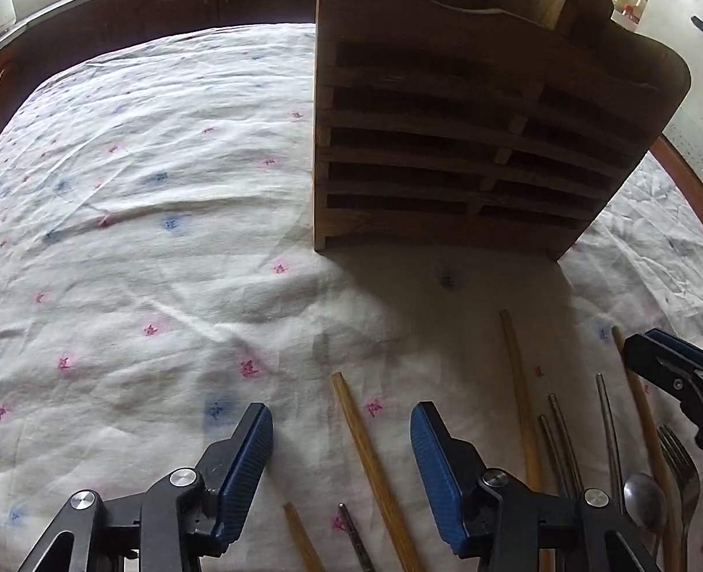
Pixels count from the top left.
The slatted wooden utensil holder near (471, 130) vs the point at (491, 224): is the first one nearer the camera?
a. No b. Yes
b
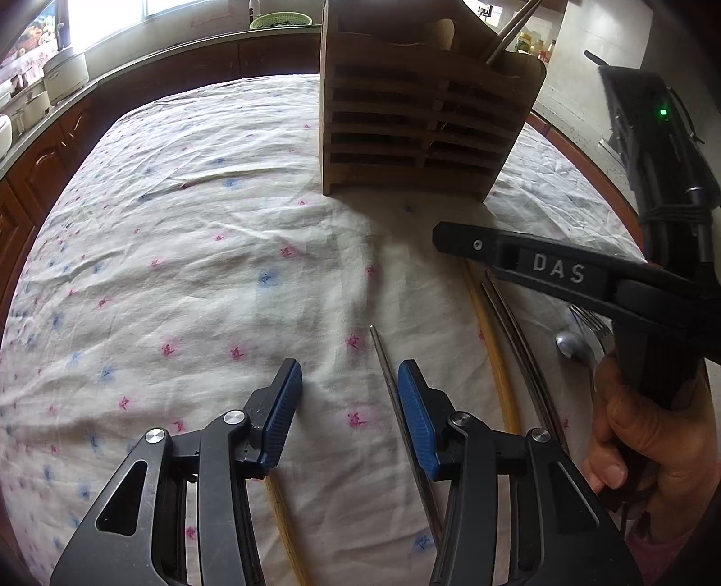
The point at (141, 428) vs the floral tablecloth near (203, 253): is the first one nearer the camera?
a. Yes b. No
a
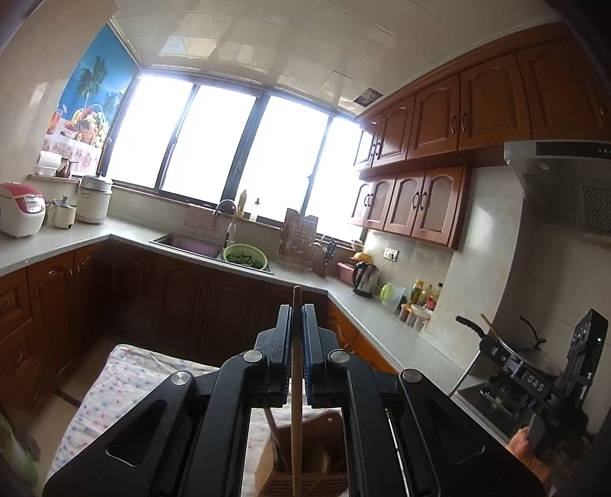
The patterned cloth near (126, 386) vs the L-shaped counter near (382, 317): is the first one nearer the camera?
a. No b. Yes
b
